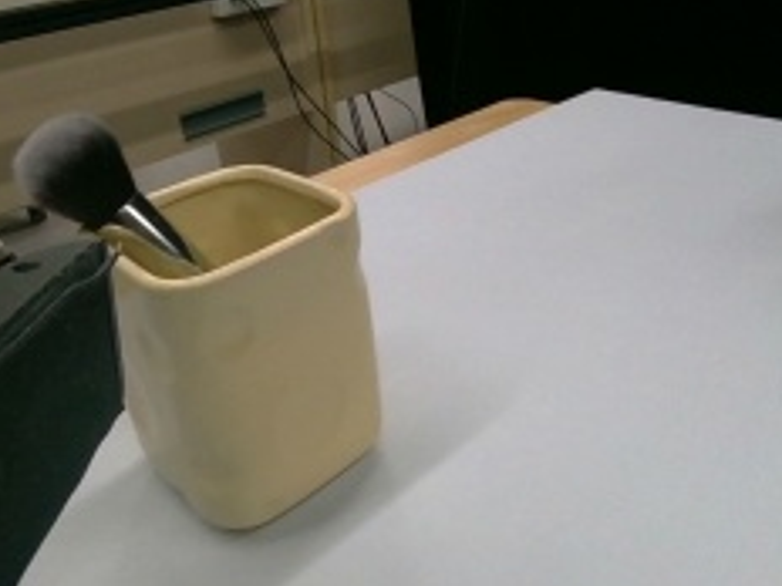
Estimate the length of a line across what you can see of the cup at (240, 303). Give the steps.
Actual size ≈ 13.5 cm
Opposite edges: (222, 168), (269, 515)
Size in pixels = √((269 − 222)² + (515 − 168)²) = 350 px
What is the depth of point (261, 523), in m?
0.264
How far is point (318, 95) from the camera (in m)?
1.780
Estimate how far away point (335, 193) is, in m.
0.265
